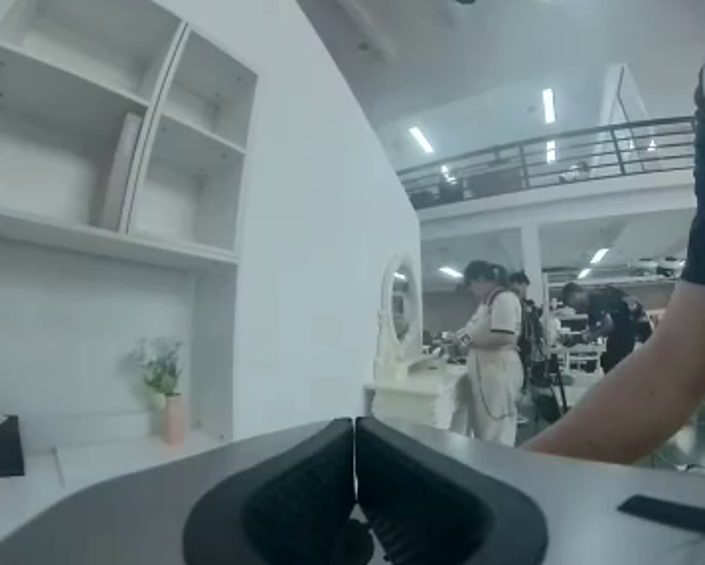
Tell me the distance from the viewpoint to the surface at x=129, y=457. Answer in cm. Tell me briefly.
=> About 56 centimetres.
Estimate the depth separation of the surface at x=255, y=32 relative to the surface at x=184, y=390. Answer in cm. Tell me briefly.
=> 32 centimetres.
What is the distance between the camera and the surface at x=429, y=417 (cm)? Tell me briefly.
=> Depth: 146 centimetres.
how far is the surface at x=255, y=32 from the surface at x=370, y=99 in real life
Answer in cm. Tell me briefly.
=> The distance is about 435 centimetres.
